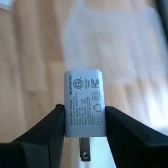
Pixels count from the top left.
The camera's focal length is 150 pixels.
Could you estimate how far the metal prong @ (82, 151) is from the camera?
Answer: 99mm
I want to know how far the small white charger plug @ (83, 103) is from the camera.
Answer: 99mm
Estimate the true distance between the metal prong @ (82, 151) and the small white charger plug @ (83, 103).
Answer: 31mm
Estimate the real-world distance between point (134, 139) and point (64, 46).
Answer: 253mm
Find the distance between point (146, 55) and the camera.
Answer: 401mm
